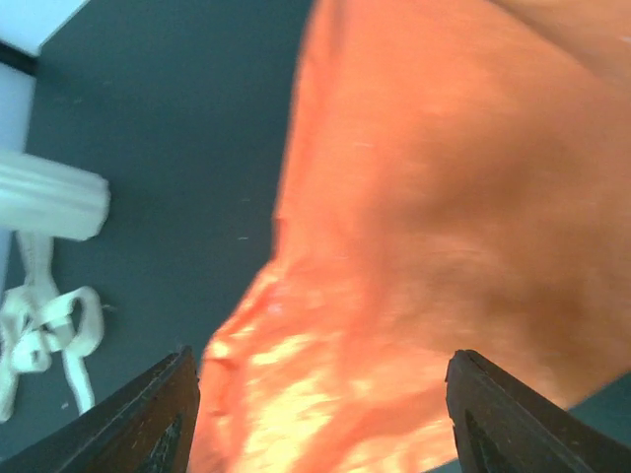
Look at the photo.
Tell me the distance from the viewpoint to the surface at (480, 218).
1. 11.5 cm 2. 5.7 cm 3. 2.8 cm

1

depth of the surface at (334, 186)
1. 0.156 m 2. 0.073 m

1

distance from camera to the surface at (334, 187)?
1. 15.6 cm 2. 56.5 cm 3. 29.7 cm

1

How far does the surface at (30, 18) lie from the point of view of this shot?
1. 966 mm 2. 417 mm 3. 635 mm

3

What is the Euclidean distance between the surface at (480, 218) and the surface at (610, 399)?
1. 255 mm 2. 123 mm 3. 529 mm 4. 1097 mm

2

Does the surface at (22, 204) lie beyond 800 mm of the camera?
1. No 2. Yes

1

